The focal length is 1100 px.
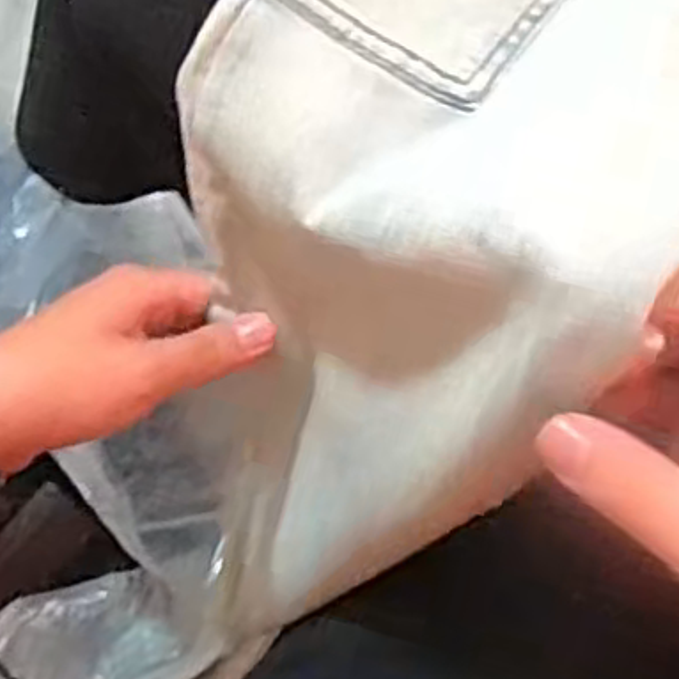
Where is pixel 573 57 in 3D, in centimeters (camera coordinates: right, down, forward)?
(8.2, -9.9, 37.2)

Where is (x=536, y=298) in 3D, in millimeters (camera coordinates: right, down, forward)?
(57, -12, 313)

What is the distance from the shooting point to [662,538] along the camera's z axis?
283 mm

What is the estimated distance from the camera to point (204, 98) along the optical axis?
423mm

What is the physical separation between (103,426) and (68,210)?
309 mm

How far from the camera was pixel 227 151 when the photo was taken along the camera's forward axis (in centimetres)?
42.0

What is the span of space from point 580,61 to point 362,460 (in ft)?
0.586

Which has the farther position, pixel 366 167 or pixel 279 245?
pixel 279 245

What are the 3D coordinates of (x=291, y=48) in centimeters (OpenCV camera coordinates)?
(-1.7, -10.8, 40.6)

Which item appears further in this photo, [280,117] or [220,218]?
[220,218]

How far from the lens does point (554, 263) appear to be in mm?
304

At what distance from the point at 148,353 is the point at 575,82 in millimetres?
206

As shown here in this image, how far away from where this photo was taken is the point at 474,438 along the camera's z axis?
0.359 m

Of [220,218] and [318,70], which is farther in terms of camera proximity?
[220,218]

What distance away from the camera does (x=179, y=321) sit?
19.00 inches

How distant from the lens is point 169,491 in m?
0.676

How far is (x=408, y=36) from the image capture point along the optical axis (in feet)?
1.298

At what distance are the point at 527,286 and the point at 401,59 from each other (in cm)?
12.1

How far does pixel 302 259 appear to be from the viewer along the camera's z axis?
41.9 cm

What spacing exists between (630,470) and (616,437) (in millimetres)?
12

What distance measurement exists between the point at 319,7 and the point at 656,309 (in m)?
0.189
